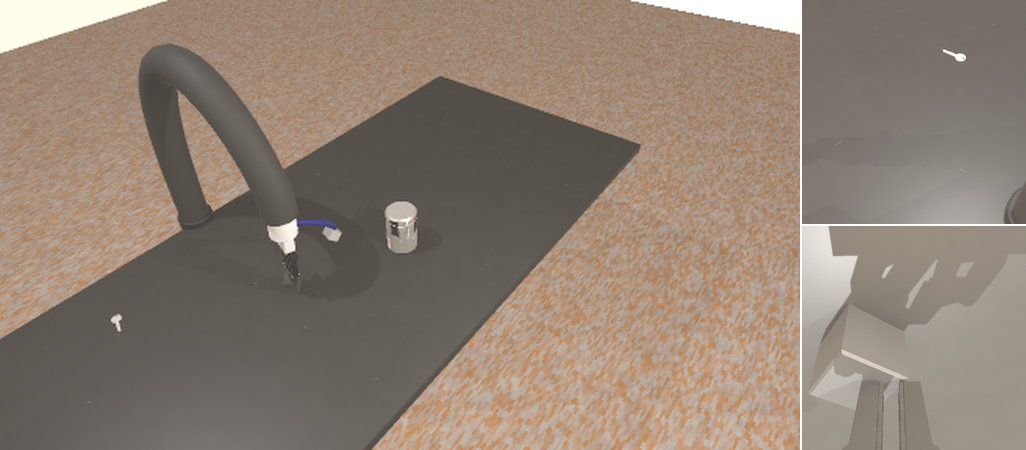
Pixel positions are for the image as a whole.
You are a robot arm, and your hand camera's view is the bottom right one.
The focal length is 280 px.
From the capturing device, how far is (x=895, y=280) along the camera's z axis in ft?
0.416

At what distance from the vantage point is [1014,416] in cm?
21.3

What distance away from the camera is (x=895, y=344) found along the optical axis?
0.442ft

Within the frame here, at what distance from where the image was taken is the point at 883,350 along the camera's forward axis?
12.6cm

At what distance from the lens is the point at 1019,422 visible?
0.220 metres

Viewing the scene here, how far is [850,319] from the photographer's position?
0.125 metres

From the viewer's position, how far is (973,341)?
0.158 metres

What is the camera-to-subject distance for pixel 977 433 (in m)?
0.227

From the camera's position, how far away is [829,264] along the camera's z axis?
0.388ft
